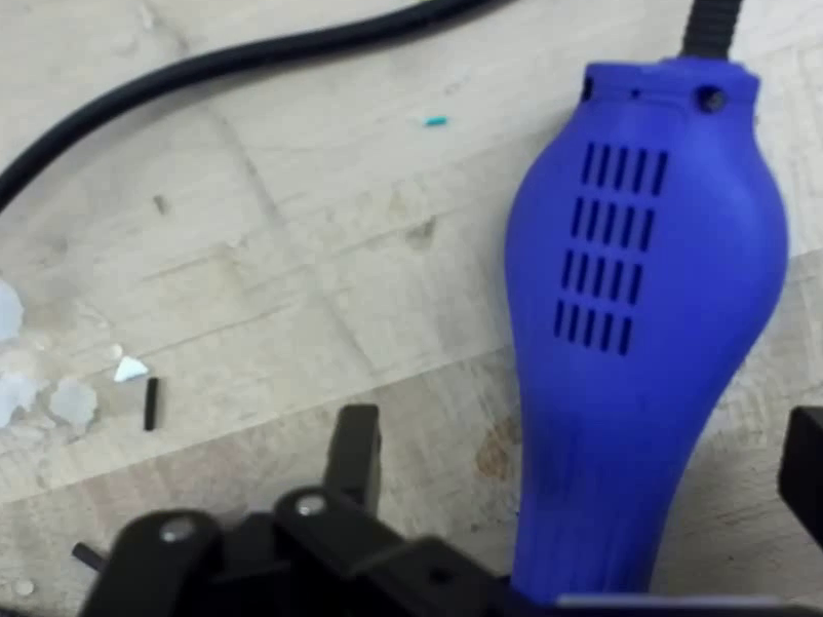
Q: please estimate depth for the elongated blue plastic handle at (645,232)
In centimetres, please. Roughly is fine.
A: 14cm.
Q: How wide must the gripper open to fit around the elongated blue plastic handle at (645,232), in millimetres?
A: 48mm.
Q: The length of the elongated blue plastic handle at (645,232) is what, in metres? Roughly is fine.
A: 0.10m.
